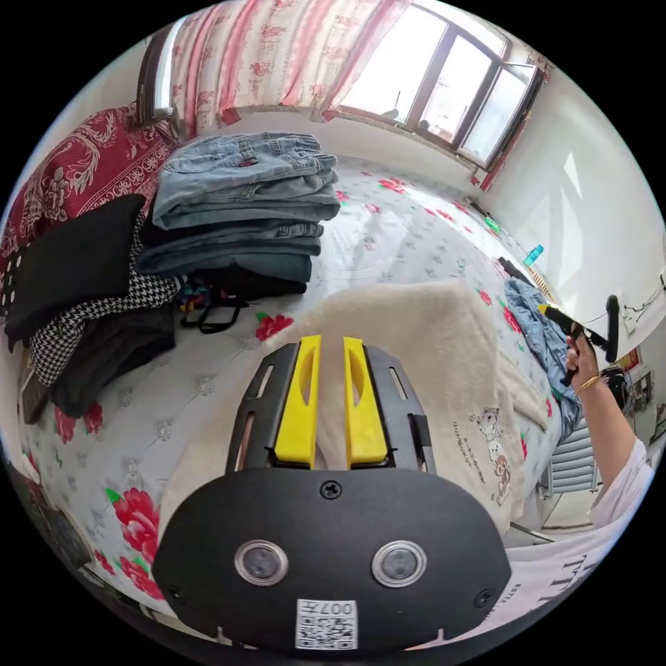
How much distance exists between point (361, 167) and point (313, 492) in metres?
1.790

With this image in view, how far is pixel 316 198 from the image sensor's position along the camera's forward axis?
0.998ft

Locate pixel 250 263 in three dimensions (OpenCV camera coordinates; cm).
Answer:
(-16.0, -14.1, 33.0)

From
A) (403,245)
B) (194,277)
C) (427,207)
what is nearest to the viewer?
(194,277)

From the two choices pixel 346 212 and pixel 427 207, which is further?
pixel 427 207

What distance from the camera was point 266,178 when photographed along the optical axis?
0.782 ft

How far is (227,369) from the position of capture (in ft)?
1.149

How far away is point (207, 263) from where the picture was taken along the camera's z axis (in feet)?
0.968

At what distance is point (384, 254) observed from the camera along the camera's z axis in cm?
63.1

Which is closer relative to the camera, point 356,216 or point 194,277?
point 194,277

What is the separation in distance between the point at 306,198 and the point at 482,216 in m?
2.253

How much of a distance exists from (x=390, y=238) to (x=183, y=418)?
84.5 cm

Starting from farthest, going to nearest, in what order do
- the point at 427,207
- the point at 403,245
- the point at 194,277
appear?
the point at 427,207, the point at 403,245, the point at 194,277

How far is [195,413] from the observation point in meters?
0.295

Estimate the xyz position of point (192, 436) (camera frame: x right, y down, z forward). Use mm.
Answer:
(-262, 177, 275)

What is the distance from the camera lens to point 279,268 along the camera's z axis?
360mm

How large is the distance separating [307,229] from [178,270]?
25.6 cm

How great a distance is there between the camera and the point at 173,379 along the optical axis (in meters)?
0.312

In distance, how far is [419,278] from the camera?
1.993 feet

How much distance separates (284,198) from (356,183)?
97.3 cm

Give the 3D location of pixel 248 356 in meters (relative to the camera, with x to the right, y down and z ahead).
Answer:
(-0.176, 0.033, 0.373)

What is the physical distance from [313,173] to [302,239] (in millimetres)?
132
